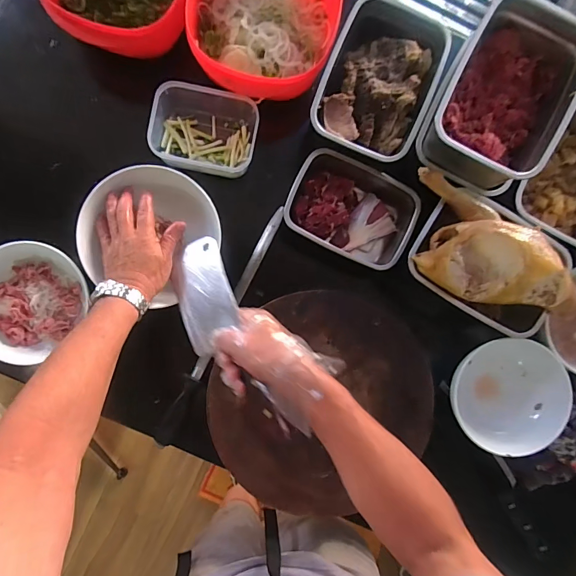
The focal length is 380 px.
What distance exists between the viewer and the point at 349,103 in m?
0.565

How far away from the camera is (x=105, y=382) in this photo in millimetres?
389

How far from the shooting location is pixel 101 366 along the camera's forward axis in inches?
14.84

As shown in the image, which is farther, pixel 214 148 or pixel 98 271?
pixel 214 148

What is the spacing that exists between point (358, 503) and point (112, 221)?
1.537ft

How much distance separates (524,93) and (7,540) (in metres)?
0.744

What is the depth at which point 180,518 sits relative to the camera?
1186mm

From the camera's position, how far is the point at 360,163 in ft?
1.885

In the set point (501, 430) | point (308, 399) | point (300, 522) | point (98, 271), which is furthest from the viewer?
point (300, 522)

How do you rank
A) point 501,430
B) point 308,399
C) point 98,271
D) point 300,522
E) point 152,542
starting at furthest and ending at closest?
point 152,542 → point 300,522 → point 501,430 → point 98,271 → point 308,399

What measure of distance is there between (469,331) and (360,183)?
0.317m

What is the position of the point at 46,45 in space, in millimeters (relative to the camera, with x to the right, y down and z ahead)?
(-376, -374, 597)

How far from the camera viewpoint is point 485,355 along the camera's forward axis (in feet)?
1.984

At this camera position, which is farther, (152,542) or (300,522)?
(152,542)

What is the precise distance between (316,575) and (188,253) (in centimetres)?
47.9

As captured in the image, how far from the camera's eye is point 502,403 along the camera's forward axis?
1.957ft

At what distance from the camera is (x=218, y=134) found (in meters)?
0.612

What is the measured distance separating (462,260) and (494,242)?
41mm

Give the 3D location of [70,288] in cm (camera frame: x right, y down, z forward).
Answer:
(-32.2, 0.1, 54.3)

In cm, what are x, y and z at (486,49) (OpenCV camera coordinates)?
(25.9, -31.0, 54.6)

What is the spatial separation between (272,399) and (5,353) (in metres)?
0.393

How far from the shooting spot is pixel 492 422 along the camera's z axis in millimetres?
585

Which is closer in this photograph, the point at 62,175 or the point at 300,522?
the point at 62,175
